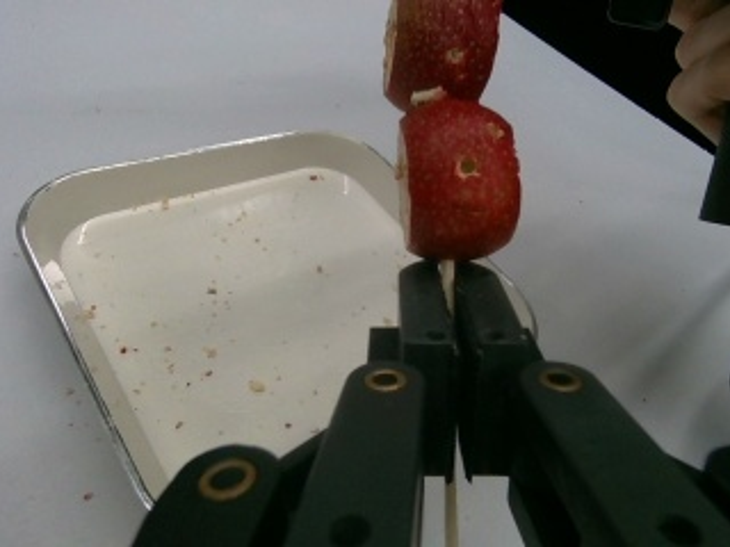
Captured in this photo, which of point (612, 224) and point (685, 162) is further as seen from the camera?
point (685, 162)

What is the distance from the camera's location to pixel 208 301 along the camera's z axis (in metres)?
0.182

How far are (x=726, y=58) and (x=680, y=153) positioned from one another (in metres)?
0.305

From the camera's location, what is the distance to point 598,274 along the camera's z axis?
25.5 cm

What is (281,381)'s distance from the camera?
0.550 ft

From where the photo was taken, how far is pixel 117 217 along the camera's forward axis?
0.200 meters

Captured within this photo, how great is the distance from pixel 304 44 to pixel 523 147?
169mm

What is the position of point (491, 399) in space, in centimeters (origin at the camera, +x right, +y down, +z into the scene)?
(1.9, 1.9, 7.3)

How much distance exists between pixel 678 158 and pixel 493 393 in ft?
1.329

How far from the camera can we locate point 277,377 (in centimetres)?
16.9

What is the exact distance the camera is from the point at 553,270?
249mm

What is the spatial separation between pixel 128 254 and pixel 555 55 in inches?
17.76

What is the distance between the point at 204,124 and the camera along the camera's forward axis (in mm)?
259

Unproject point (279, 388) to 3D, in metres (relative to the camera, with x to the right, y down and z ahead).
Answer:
(-0.028, 0.038, 0.166)

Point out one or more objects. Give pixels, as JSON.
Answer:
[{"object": "thin wooden skewer", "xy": [445, 272]}]

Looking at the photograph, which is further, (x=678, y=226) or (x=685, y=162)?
(x=685, y=162)

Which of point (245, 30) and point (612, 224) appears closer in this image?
point (612, 224)

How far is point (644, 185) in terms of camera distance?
0.337 m
